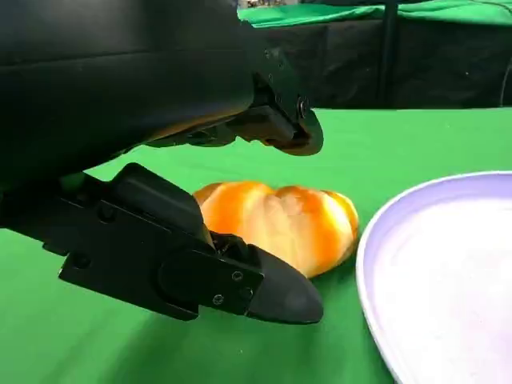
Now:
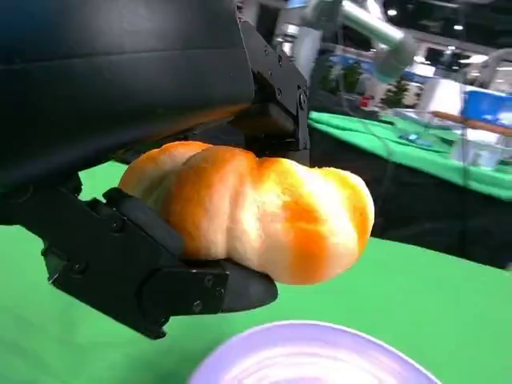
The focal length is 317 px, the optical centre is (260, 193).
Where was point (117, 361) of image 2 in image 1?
hidden
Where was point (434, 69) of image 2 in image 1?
out of view
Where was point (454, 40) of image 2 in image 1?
out of view
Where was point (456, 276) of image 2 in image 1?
out of view
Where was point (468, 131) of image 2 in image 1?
out of view
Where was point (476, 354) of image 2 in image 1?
out of view
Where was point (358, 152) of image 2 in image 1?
[467, 29]
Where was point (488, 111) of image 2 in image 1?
out of view
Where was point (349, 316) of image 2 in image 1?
out of view
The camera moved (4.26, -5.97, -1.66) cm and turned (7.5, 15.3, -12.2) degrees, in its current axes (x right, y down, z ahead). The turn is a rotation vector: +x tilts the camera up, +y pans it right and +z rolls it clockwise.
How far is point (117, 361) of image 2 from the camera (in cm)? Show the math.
Match in image 1: hidden, so can't triangulate
Depth by eye: about 20.7 cm
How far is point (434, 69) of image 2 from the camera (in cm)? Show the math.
Match in image 1: out of view, so can't triangulate
Depth by eye: about 376.4 cm
